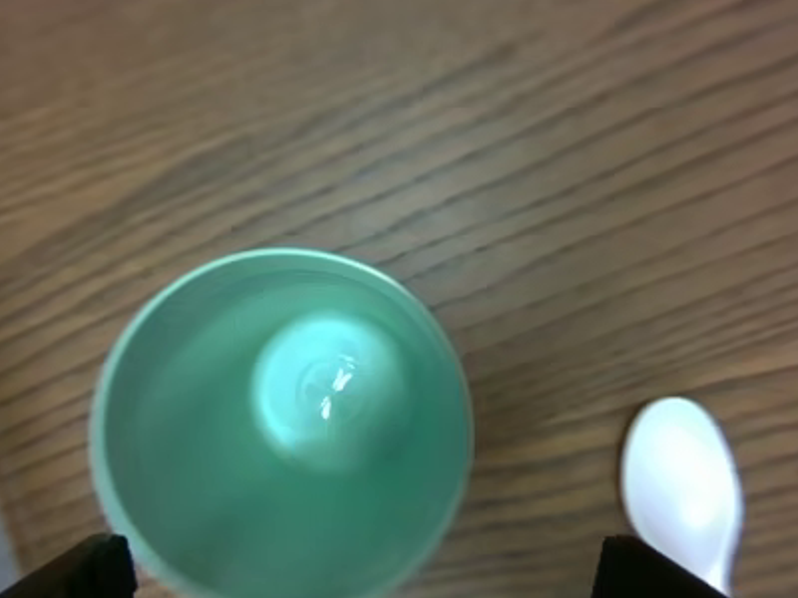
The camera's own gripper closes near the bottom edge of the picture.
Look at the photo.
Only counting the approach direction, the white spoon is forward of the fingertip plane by 8.6 cm.
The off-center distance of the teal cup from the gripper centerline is 2.3 cm to the left.
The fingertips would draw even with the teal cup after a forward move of 10.0 cm.
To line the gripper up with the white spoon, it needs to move 9.8 cm to the right.
